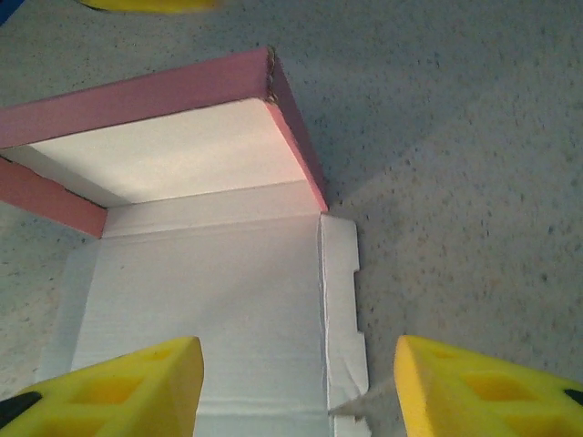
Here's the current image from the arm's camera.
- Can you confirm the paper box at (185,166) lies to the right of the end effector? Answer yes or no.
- no
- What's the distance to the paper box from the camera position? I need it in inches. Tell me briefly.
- Its depth is about 9.5 in.
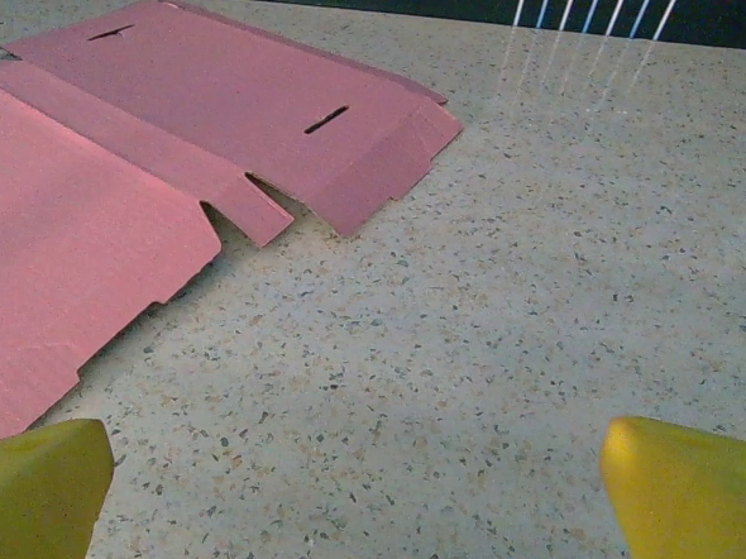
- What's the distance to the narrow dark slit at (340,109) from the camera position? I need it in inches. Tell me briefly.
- Its depth is about 11.3 in.
